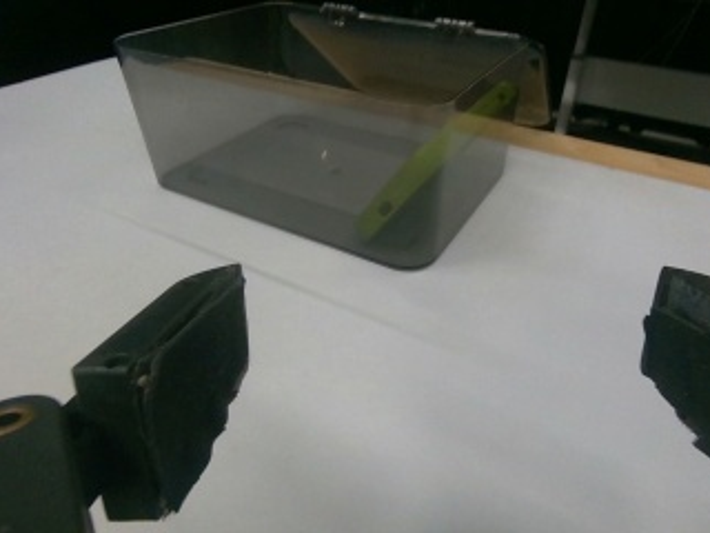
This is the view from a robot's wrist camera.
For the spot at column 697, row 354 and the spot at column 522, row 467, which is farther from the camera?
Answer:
spot at column 522, row 467
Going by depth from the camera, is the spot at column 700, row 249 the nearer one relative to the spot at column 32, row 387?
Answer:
no
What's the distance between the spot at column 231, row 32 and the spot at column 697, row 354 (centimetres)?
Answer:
40.5
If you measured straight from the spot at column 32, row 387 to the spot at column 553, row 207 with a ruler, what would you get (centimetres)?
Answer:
31.7
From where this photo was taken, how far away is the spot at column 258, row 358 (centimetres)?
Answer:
23.3
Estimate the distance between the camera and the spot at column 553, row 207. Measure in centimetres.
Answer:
33.1
